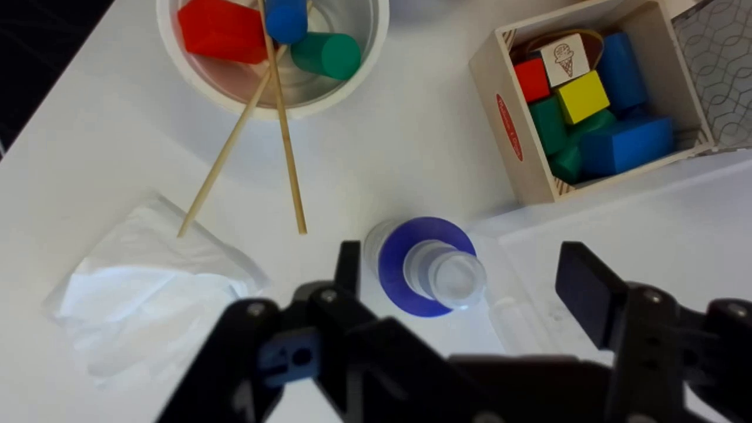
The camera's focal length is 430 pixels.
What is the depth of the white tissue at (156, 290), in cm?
31.3
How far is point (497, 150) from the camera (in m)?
0.368
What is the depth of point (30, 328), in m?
0.326
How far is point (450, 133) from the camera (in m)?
0.364
